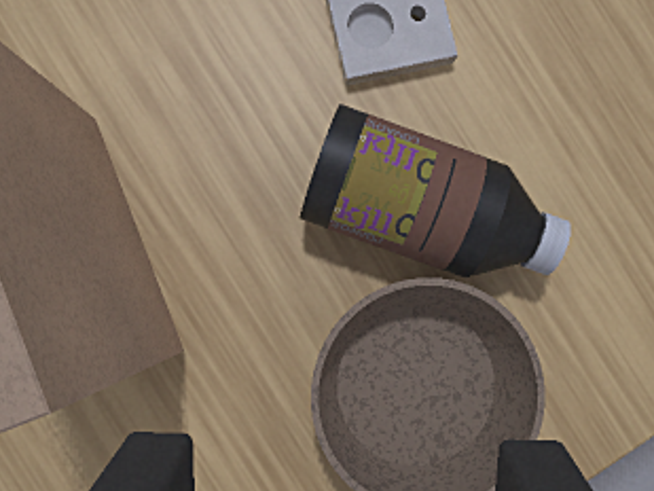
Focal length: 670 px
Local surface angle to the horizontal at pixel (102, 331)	90 degrees
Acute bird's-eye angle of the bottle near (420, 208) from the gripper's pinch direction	18 degrees
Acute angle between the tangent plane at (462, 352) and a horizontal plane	0 degrees
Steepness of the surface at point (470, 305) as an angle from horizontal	74 degrees
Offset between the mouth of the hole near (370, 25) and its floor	0.8cm
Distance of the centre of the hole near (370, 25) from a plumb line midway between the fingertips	18.1cm
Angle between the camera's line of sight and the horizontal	86 degrees
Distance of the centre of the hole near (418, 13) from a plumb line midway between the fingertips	19.4cm
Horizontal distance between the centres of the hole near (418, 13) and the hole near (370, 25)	2.7cm
